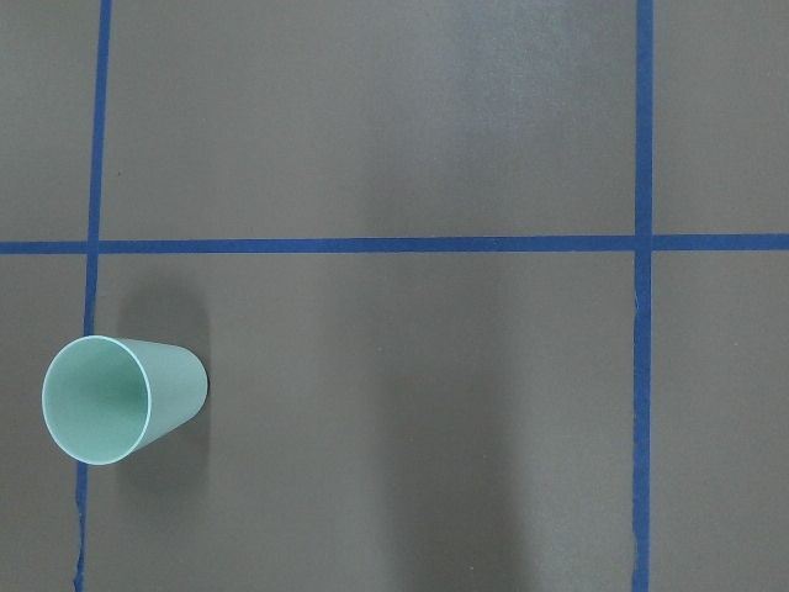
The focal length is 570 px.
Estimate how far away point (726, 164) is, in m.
0.357
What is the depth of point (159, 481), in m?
0.426
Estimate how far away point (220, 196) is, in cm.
42.6
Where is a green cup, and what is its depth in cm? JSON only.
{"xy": [116, 394], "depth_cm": 40.8}
